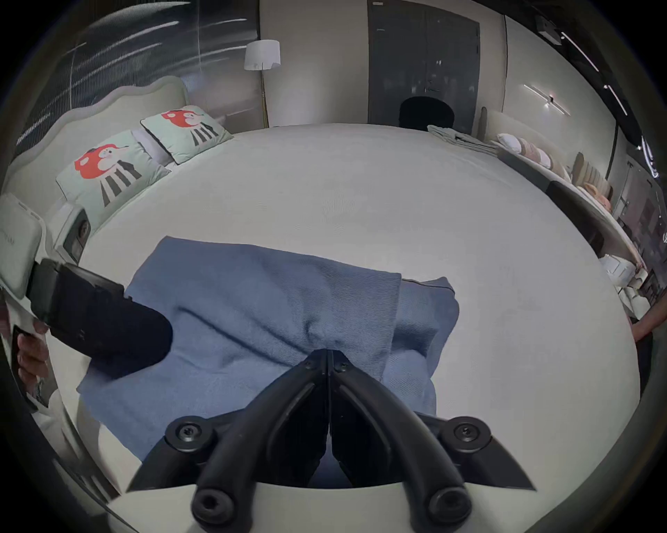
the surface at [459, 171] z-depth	376 mm
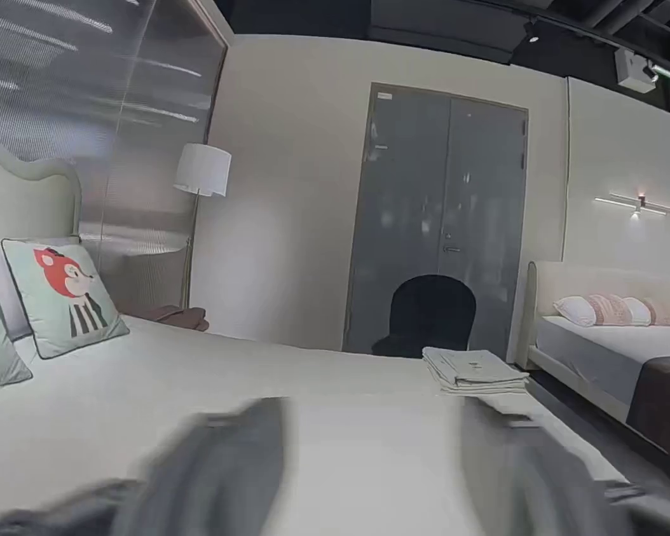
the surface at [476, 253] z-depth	2884 mm
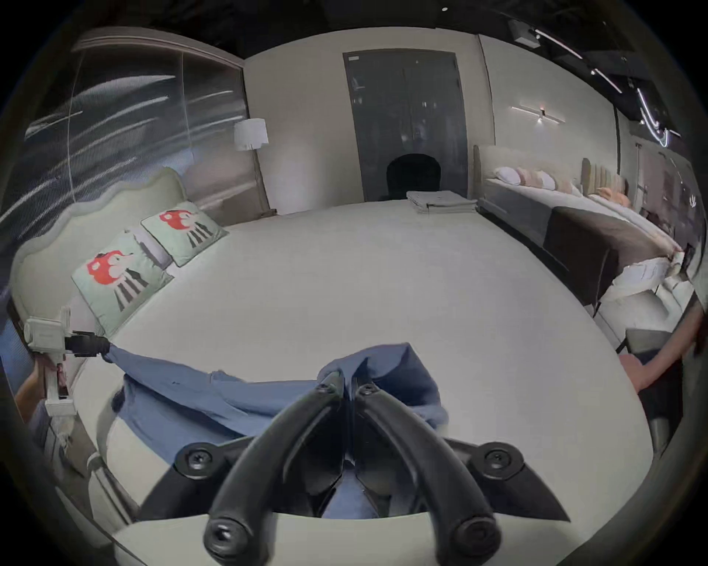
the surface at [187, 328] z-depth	420 mm
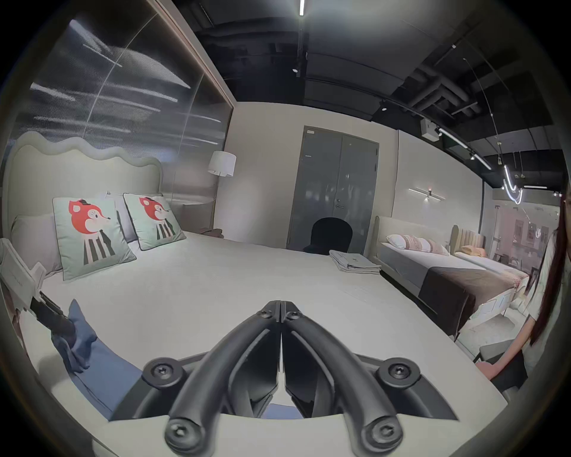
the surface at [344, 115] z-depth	2572 mm
